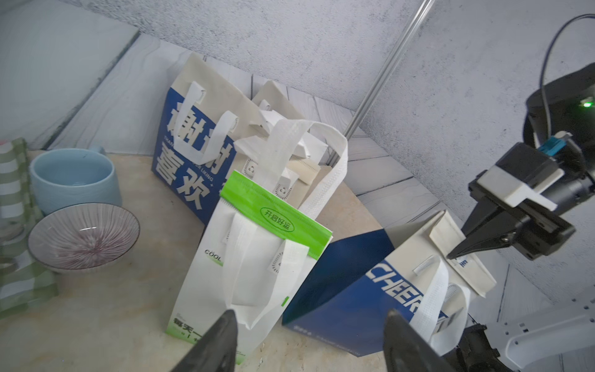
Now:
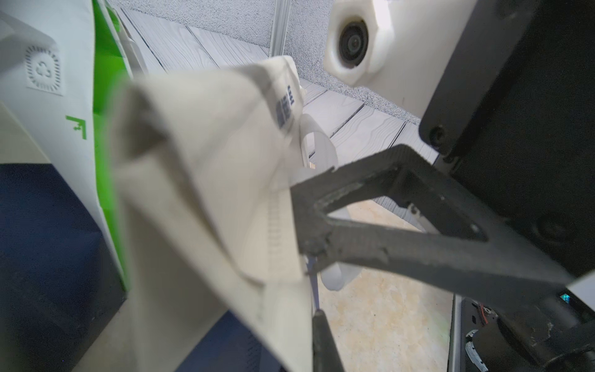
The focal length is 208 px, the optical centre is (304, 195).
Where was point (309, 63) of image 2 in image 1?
[381, 132]
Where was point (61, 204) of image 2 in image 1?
hidden
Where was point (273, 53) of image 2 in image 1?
[357, 116]
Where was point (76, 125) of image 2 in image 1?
hidden
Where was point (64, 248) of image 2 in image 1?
hidden
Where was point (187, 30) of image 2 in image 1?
[312, 98]
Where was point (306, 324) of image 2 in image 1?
moved
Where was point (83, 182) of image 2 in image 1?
hidden
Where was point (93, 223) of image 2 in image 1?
hidden
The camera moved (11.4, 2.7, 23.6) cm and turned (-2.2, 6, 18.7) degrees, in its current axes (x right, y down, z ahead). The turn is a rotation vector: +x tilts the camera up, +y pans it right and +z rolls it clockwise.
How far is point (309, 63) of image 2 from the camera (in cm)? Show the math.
Same point in image 1: (381, 132)
Lens distortion: small, but non-square pixels can throw off triangulation
Estimated depth ≈ 63.7 cm
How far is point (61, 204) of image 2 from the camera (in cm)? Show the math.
Same point in image 1: hidden, so can't triangulate
Estimated depth ≈ 15.0 cm
